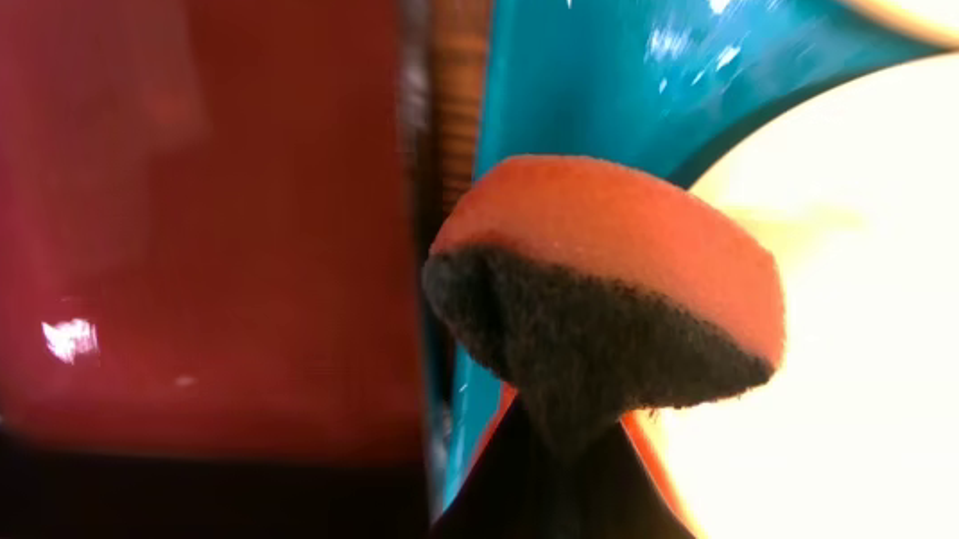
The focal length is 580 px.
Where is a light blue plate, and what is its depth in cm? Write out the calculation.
Pixel: (671, 34)
Opposite edges: (494, 28), (934, 52)
Size in pixels = √((934 − 494)² + (52 − 28)²) = 441 px
True size ≈ 12.6 cm
Distance from the camera = focal length × true size / size in pixels = 580 × 12.6 / 441 = 16.6 cm
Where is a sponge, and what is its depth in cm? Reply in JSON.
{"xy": [603, 287], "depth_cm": 7.9}
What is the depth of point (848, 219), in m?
0.17
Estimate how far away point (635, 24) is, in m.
0.17
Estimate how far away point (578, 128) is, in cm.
17.8
